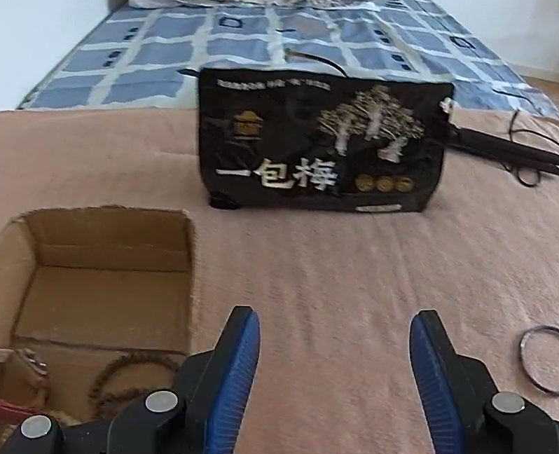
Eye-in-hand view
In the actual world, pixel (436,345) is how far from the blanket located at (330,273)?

Roughly 28.5 cm.

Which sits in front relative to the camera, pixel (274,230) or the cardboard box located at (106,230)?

That would be the cardboard box located at (106,230).

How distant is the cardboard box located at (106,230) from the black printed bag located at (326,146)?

Around 21.1 cm.

